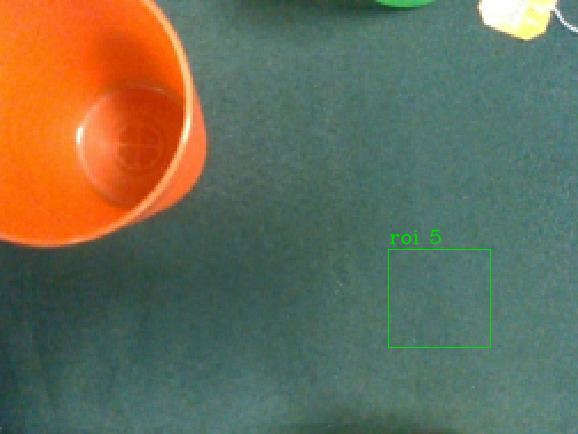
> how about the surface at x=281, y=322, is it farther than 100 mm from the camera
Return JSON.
{"estimate": true}
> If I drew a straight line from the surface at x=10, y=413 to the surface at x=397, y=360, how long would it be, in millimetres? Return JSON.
{"estimate_mm": 163}
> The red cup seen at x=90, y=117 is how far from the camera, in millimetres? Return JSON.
{"estimate_mm": 229}
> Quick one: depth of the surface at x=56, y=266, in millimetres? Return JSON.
{"estimate_mm": 232}
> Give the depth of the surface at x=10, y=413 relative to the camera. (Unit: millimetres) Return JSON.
{"estimate_mm": 231}
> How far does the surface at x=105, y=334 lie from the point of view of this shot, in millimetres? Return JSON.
{"estimate_mm": 231}
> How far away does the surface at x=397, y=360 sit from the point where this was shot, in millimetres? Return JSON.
{"estimate_mm": 229}
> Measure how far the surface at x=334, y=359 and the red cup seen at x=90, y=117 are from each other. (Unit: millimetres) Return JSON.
{"estimate_mm": 142}
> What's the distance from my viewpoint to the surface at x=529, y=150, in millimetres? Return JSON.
{"estimate_mm": 228}
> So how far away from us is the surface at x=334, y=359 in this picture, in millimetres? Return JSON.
{"estimate_mm": 229}
